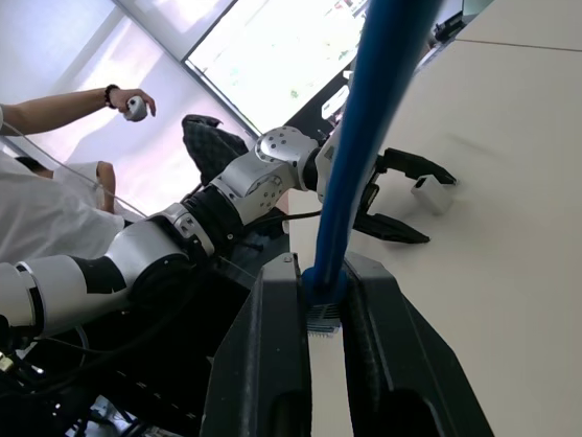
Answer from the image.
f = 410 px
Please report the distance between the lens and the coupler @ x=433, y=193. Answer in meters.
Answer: about 0.382 meters
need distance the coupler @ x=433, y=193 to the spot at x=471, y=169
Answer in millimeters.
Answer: about 52 millimeters
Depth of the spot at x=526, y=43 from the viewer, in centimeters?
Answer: about 49.7 centimeters
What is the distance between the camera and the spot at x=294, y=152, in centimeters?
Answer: about 43.2 centimeters
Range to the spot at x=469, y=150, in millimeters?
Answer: about 426 millimeters
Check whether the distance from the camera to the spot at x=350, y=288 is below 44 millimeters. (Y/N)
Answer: N
